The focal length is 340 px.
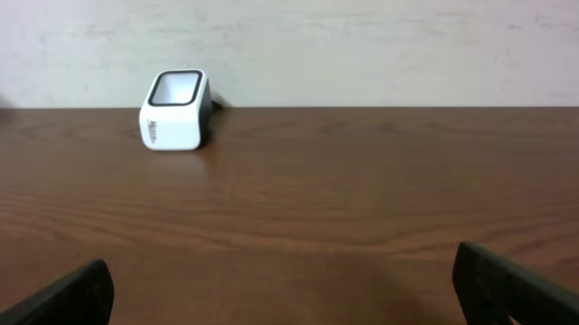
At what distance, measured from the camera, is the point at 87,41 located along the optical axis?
58.0 cm

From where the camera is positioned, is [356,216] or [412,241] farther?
[356,216]

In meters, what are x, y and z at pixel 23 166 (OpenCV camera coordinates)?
(-0.384, 0.006, 0.467)

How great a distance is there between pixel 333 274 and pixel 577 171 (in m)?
0.346

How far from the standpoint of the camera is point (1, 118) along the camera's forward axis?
0.616 meters

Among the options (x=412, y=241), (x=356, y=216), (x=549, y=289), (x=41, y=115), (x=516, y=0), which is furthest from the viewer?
(x=41, y=115)

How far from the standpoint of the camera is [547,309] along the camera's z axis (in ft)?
0.217

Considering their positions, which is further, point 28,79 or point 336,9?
point 28,79

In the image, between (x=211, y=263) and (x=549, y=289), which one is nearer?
(x=549, y=289)

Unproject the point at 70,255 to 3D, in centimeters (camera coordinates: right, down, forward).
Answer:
(-21.6, 9.2, 32.3)

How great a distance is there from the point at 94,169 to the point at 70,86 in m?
0.280

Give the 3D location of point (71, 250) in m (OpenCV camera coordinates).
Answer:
(-0.219, 0.088, 0.329)

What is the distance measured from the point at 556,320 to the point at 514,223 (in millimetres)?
340

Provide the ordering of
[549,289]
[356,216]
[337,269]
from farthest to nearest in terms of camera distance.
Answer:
[356,216], [337,269], [549,289]

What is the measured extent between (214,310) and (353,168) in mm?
249

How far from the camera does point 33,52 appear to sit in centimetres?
59.7

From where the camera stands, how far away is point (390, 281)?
294mm

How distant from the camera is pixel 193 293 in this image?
0.286m

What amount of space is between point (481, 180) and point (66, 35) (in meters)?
0.693

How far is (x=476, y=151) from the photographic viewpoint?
474 mm

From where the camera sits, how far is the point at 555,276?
0.295m

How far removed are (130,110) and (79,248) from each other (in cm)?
36.7

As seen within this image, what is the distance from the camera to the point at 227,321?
264mm
